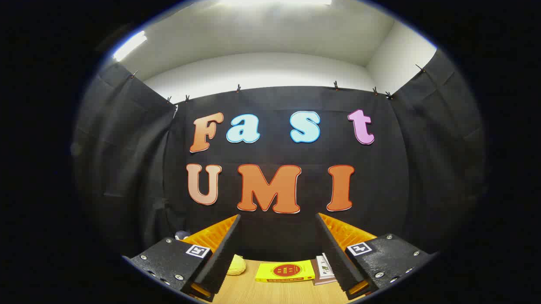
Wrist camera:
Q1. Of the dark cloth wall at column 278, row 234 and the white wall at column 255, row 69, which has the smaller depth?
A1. Pretty sure it's the dark cloth wall.

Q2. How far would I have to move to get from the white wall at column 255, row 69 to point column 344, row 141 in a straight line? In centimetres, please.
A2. Close to 140.7 centimetres.

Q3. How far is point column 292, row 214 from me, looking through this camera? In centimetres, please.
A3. I'd estimate 69.7 centimetres.

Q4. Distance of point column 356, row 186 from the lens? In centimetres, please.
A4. It's 69.6 centimetres away.

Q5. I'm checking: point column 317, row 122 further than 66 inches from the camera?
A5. no

